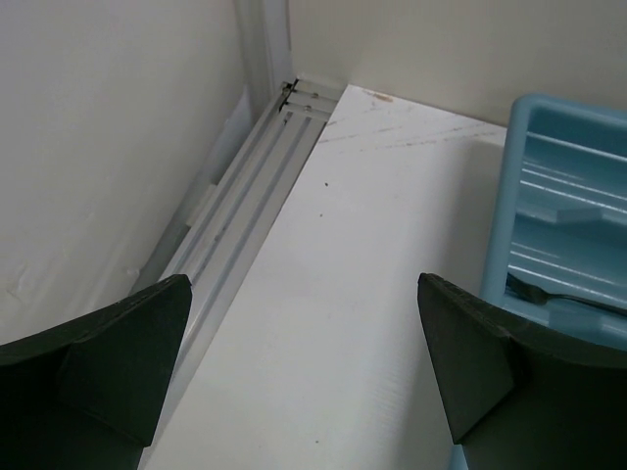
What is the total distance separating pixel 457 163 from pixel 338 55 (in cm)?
22.7

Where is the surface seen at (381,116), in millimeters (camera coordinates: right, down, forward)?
(93, -178, 548)

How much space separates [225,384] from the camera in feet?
1.213

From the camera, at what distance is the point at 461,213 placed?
0.469m

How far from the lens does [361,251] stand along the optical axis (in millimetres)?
442

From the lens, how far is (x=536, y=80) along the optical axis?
0.473m

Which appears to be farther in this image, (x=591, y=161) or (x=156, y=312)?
(x=591, y=161)

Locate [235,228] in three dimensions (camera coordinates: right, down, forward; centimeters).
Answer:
(-10.0, -1.5, 47.5)

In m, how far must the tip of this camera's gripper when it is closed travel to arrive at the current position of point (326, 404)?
0.255

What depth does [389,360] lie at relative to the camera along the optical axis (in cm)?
38.2

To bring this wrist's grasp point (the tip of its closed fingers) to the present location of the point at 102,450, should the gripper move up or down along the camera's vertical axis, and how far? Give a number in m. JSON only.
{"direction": "down", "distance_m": 0.034}

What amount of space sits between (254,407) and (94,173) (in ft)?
0.885

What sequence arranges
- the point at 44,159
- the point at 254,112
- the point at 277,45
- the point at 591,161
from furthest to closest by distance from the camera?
the point at 254,112 → the point at 277,45 → the point at 591,161 → the point at 44,159

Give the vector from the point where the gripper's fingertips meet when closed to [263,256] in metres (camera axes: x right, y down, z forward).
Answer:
(-0.055, 0.002, 0.289)

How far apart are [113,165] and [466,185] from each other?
0.413m

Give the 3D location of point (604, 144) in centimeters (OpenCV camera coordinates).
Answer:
(33.2, -11.1, 43.6)

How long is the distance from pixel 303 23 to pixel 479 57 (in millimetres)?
236

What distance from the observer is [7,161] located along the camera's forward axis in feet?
0.906

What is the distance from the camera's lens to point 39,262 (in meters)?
0.331

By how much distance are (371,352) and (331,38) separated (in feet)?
1.368

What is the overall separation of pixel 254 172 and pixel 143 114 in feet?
0.514

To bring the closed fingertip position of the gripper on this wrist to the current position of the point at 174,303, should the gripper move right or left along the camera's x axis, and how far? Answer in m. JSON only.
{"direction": "left", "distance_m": 0.044}

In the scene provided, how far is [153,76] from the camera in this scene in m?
0.398

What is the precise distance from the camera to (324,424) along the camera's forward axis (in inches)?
13.91

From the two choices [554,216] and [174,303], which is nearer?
[174,303]

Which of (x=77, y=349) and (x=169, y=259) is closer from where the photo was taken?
(x=77, y=349)

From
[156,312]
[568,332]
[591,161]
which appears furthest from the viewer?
[591,161]
